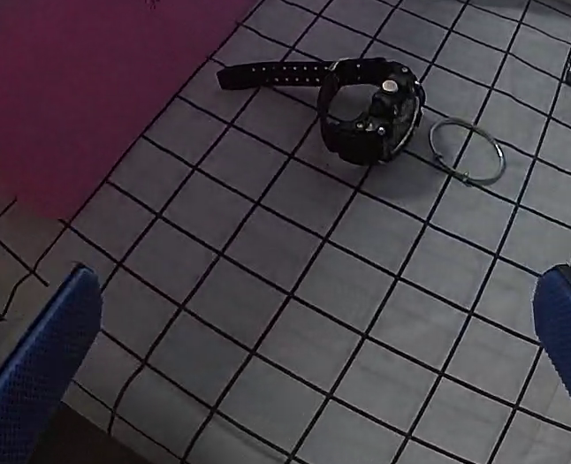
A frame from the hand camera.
Depth estimate for the surface at (304, 384), please.
Answer:
Approx. 28.5 centimetres
please estimate depth for the surface at (168, 32)
Answer:
Approx. 30.1 centimetres
Find the depth of the surface at (31, 419).
Answer:
Approx. 8.6 centimetres
Depth of the surface at (445, 61) from the viewer?
Answer:
Approx. 36.6 centimetres
If I'm looking through this camera, how far away is the surface at (257, 149)?
Answer:
Approx. 34.4 centimetres
How far does the camera sit from the surface at (370, 193)?
Answer:
Approx. 32.8 centimetres
At what distance from the camera does the surface at (500, 270) appear?
Answer:
Approx. 30.3 centimetres
